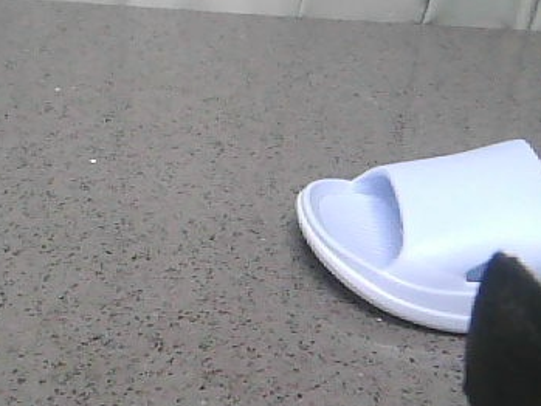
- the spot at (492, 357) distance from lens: 10.1 cm.
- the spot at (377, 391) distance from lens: 33.4 cm.
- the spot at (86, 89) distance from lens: 54.6 cm.
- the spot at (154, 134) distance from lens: 50.1 cm.
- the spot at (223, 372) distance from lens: 33.4 cm.
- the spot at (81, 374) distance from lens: 32.6 cm.
